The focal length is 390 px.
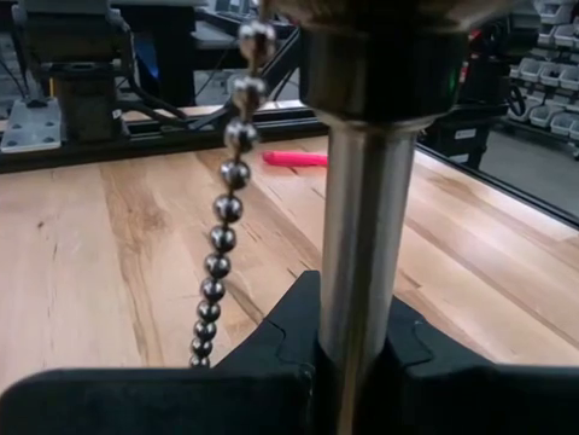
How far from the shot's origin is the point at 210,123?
0.470 meters

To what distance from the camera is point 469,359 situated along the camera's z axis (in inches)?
2.34

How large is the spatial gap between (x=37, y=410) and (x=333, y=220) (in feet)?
0.140

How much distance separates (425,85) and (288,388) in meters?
0.040

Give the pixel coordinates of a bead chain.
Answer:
[221, 230]

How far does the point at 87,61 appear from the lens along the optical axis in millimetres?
387

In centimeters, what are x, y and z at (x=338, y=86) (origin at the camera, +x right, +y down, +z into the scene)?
(0.6, -1.7, 5.1)

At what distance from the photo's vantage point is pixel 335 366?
65 mm

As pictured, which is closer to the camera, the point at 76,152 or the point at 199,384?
the point at 199,384

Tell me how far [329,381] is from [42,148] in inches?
16.81

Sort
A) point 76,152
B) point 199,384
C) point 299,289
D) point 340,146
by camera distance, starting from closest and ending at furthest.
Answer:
point 199,384 → point 340,146 → point 299,289 → point 76,152

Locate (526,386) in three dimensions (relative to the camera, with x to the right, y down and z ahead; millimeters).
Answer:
(22, 16, 35)

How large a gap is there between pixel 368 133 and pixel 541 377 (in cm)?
3.4

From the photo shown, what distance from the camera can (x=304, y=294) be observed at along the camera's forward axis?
0.087 metres

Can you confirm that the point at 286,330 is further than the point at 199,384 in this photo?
Yes

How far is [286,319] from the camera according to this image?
0.073m

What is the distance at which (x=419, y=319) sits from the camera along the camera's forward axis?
0.073 metres

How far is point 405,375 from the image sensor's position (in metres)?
0.060
